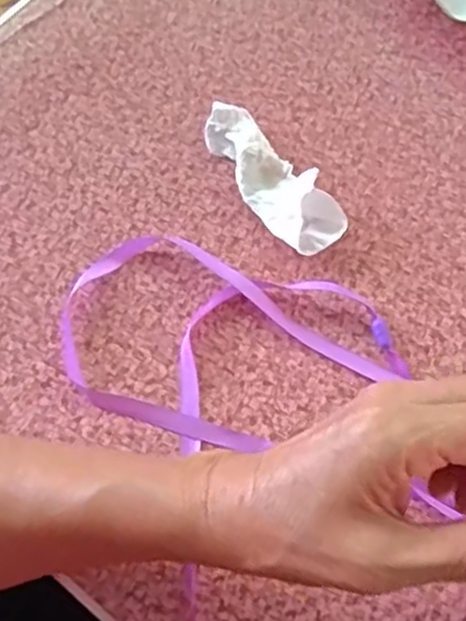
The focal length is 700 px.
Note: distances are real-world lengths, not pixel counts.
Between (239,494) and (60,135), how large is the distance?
263 millimetres

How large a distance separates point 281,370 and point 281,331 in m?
0.022

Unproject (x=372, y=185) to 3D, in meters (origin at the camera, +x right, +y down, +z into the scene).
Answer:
(0.086, -0.077, 0.420)

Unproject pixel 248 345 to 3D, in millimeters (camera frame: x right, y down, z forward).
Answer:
(9, 19, 394)

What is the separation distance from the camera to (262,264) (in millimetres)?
408

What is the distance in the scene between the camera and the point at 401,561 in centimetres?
24.5

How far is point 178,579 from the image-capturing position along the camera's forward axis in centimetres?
35.9

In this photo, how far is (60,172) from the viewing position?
430mm

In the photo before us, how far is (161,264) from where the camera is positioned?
40.8 centimetres

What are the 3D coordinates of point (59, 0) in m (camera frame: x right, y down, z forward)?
(-0.116, -0.208, 0.462)

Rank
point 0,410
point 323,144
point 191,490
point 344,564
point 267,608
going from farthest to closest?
point 323,144 → point 0,410 → point 267,608 → point 191,490 → point 344,564

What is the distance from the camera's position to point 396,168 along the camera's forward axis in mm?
424

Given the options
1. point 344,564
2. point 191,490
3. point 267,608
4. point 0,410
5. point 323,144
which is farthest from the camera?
point 323,144

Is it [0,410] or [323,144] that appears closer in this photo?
[0,410]

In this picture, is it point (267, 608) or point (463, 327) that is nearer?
point (267, 608)

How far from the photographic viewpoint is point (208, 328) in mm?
396

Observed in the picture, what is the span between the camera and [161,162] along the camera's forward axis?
1.406 feet

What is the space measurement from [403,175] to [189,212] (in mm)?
134

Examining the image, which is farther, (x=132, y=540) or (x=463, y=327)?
(x=463, y=327)

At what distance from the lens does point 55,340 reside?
39.8 cm

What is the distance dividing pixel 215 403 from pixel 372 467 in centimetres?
14.9

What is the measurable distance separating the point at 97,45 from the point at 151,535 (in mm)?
316

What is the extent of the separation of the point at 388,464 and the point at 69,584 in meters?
0.190
